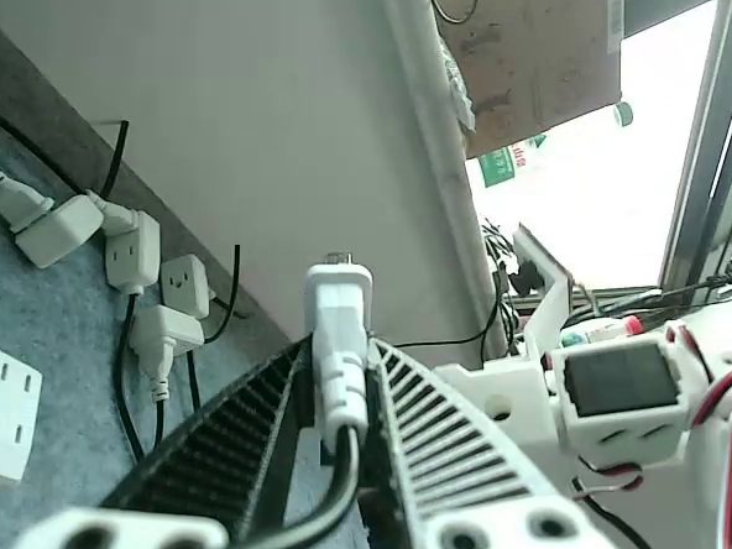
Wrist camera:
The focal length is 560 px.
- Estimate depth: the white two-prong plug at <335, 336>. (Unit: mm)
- 124 mm.
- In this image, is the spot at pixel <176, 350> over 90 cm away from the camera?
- No.
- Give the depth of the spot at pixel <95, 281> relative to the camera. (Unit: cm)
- 33.9 cm.
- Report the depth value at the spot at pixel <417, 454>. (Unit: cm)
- 9.4 cm.
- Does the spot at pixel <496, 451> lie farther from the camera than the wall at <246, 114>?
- No.
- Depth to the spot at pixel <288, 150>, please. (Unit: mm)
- 481 mm.
